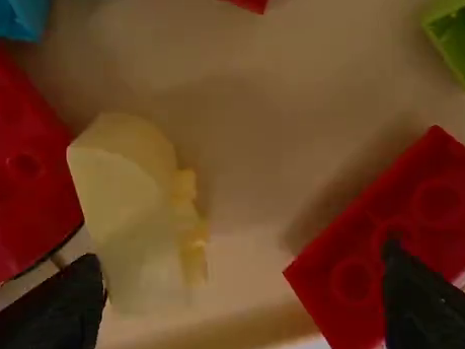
- Suppose you drive the end effector forward by 25 millimeters. Would you still come up short of the red block at (420, 232)? Return a boolean.
- False
- What's the left-right, up-down, front-back correction to get the jaws on the rounded yellow block at (129, 212)?
- Left by 27 millimeters, up by 14 millimeters, forward by 5 millimeters.
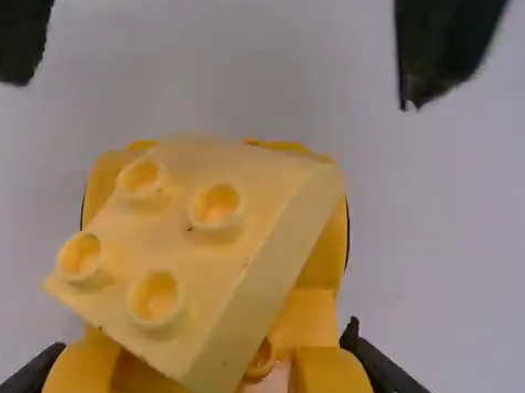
- What's the left-right, up-down, front-back correction to get the jaws on the pale yellow block at (217, 259)?
- Right by 2 millimeters, up by 37 millimeters, back by 15 millimeters.
